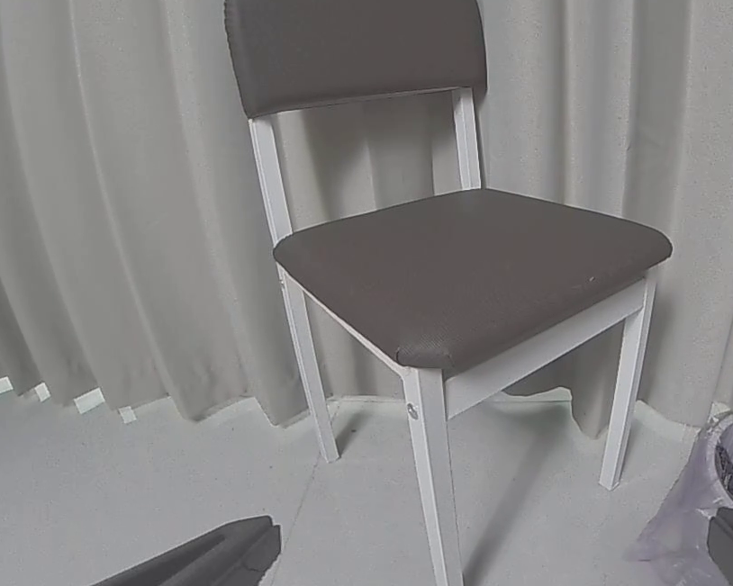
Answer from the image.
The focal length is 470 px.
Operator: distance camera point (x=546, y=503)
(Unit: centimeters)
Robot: That's 66.4 cm.
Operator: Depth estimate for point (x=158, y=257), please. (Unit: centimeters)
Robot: Depth: 86.0 cm.
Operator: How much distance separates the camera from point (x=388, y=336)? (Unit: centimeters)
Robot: 37.8 cm from the camera.
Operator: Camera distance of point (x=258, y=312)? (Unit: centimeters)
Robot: 84.7 cm, roughly.
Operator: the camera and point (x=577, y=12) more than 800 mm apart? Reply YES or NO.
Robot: NO
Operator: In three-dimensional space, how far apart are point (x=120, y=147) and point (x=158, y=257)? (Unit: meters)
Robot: About 0.208 m, straight-line.
